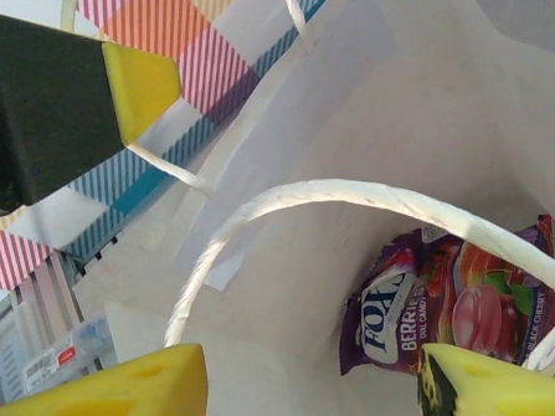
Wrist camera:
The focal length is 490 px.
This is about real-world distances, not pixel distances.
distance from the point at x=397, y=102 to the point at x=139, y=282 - 0.15 meters
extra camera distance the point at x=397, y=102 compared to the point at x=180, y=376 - 0.17 meters
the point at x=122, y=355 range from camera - 0.19 meters
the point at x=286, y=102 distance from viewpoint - 0.21 meters
